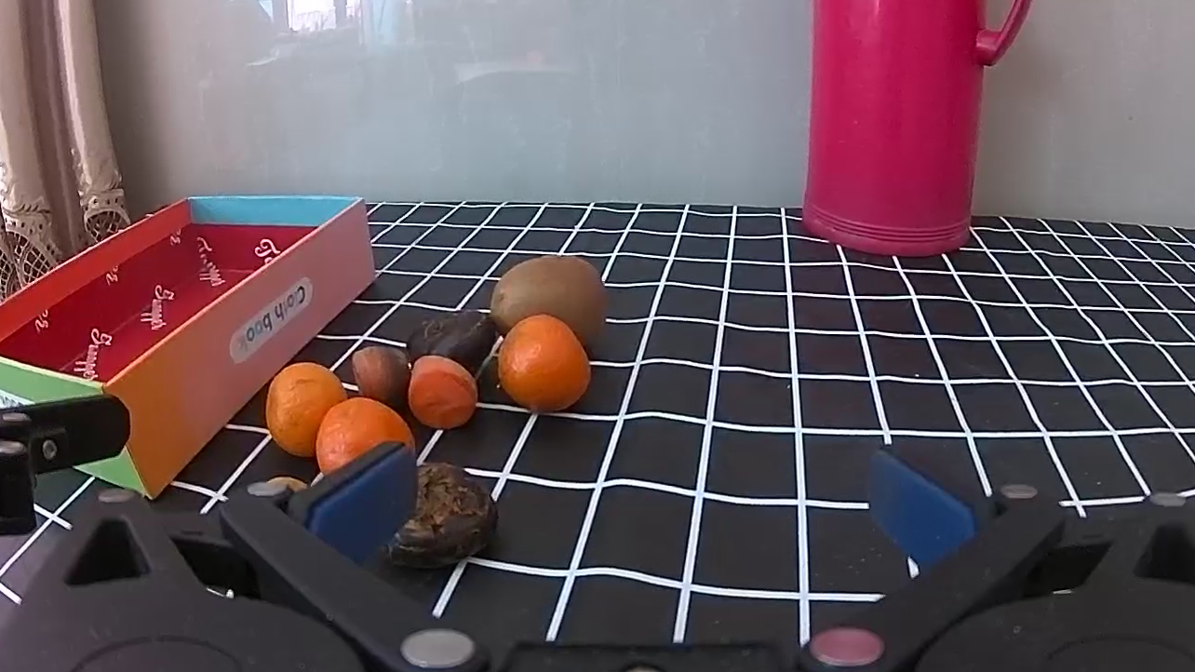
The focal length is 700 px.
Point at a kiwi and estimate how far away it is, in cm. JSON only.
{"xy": [555, 285], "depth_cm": 33.0}
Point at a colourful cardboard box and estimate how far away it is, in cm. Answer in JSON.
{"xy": [94, 327], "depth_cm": 34.6}
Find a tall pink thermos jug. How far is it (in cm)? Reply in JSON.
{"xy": [901, 46], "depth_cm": 42.6}
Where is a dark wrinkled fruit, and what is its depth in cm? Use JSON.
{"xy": [451, 529], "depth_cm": 21.5}
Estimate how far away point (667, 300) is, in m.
0.41
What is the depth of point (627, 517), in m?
0.24
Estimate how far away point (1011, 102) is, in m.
0.53
